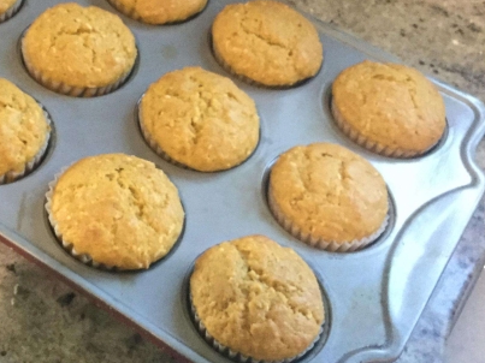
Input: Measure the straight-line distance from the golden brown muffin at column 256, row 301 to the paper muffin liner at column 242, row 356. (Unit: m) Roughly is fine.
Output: 0.03m
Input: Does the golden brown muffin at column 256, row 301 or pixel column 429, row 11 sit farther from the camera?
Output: pixel column 429, row 11
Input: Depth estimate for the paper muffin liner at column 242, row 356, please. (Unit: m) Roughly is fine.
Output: 0.61m
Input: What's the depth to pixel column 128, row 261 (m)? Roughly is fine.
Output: 0.63m
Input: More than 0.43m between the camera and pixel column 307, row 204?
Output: yes
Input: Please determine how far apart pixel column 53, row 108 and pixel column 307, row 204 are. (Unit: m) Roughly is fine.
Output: 0.16m
